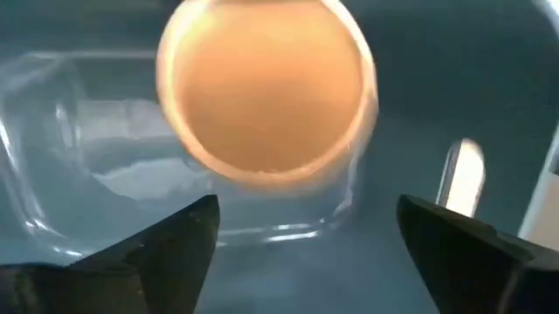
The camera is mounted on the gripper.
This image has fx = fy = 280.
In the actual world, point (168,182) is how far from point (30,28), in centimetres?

It comes to 11.4 cm.

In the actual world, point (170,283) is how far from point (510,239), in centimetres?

It comes to 8.6 cm.

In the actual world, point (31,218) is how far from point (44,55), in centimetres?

It comes to 11.4 cm.

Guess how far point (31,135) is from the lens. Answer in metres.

Roughly 0.174 m.

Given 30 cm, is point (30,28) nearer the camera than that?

Yes

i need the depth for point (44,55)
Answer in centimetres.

Estimated at 15.9 cm.

